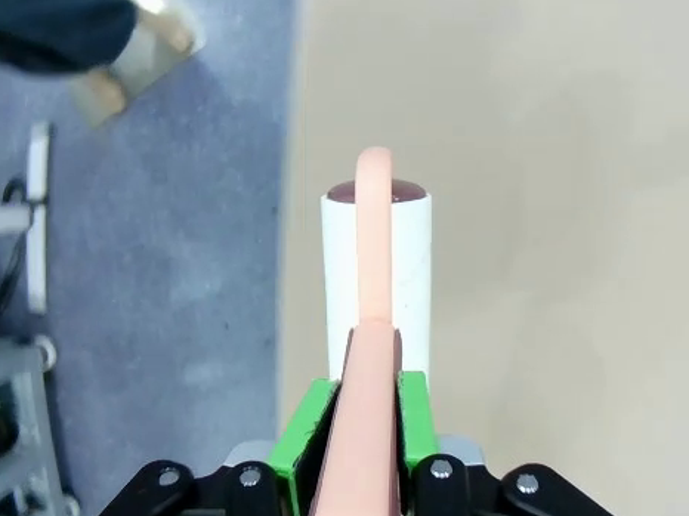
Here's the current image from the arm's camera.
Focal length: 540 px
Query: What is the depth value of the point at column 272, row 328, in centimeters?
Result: about 124.7 cm
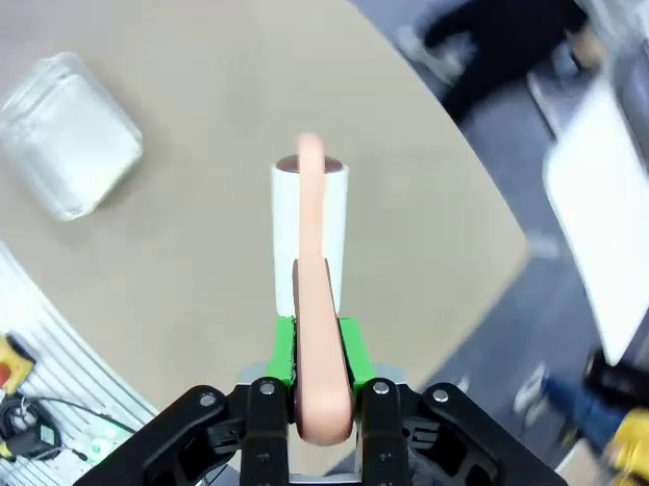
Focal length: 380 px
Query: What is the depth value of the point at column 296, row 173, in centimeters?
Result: about 20.5 cm
